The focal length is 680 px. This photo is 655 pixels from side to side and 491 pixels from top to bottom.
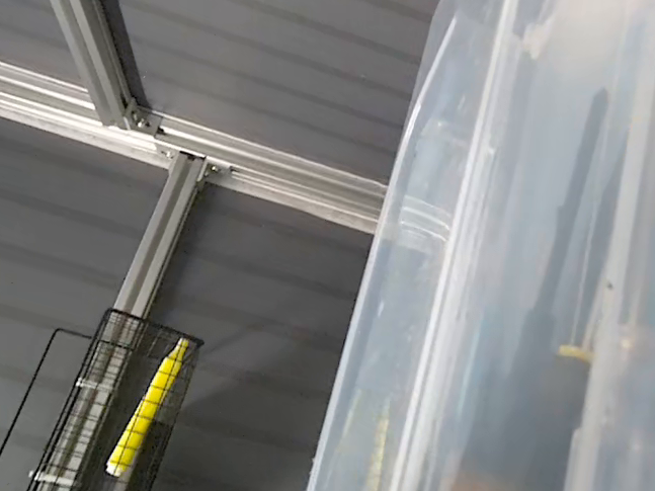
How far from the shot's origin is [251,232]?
87.2 cm

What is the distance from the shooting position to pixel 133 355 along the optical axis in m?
0.786

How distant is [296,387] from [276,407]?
29mm

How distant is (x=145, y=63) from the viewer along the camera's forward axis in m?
0.781

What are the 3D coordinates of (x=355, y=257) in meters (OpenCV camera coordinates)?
(0.041, 0.014, 0.867)

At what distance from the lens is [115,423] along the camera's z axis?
0.768 metres

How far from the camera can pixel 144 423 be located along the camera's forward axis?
632mm

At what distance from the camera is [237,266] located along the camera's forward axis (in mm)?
855

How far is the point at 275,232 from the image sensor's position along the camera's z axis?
2.865 feet

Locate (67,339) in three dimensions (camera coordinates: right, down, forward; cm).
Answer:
(-26.5, 9.3, 80.1)

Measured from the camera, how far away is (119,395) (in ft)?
2.556

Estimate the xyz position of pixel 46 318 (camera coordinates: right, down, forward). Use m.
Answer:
(-0.288, 0.072, 0.809)

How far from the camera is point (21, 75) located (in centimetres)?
88.0
